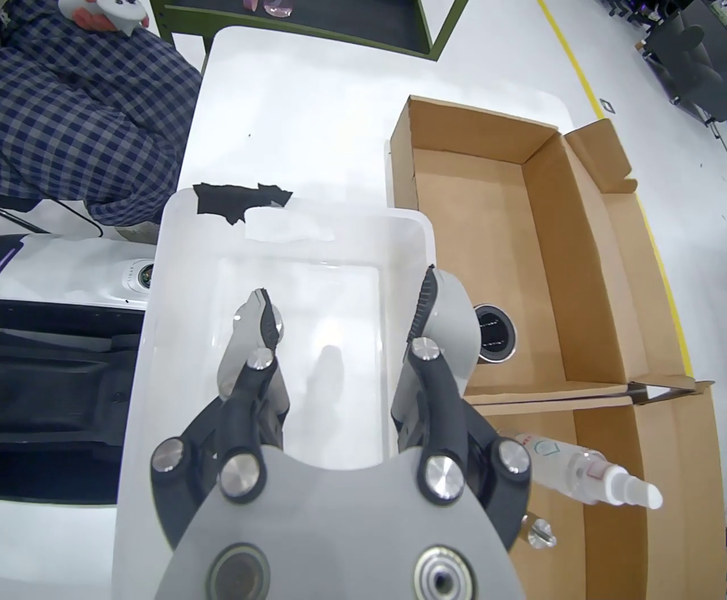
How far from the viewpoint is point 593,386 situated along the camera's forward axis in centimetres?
24.7

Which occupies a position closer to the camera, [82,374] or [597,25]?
[82,374]

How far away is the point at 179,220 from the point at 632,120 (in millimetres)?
3021

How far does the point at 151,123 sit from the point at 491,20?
95.48 inches

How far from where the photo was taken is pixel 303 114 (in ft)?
1.141

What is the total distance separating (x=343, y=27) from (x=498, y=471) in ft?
3.197

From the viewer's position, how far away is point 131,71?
0.406m

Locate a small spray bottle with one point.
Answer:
(573, 462)

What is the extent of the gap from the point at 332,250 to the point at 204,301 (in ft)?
0.437

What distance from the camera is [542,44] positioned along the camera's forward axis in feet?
5.887

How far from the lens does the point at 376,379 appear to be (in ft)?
0.898

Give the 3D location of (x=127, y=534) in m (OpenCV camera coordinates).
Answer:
(-0.121, 0.131, 0.132)

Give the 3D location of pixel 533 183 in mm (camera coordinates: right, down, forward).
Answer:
(255, -151, 368)

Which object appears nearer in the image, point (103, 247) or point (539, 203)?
point (539, 203)

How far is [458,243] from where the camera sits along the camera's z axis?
1.085 feet

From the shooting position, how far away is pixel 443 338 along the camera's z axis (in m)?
0.098

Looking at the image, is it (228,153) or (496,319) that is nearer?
(496,319)

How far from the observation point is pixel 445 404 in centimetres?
7.2

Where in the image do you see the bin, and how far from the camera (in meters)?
(171, 296), 0.183 meters
